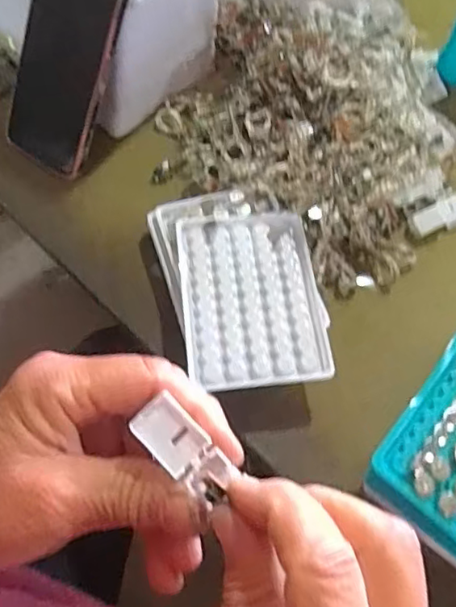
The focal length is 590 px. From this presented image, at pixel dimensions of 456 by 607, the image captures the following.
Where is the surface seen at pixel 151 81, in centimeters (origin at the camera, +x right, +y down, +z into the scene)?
(-6.4, -18.7, 47.7)

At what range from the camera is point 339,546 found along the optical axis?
19.2cm

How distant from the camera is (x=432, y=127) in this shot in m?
0.47

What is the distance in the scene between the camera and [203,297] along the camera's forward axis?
0.41m

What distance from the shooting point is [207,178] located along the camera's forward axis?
47.3cm

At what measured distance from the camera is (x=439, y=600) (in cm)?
36.8

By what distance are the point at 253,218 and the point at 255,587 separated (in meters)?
0.28

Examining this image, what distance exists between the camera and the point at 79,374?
0.24 metres

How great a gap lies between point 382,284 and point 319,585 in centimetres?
30.4

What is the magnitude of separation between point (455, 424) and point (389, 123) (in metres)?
0.24

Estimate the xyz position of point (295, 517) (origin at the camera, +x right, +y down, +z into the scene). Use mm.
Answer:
(22, 67, 198)

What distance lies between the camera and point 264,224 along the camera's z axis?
17.24 inches

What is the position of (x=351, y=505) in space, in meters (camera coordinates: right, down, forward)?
(0.044, 0.070, 0.216)

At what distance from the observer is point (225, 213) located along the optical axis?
0.45 m

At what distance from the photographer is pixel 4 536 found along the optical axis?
224 millimetres

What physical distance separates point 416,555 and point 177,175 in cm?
35.8

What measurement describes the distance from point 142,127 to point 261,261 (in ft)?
0.60
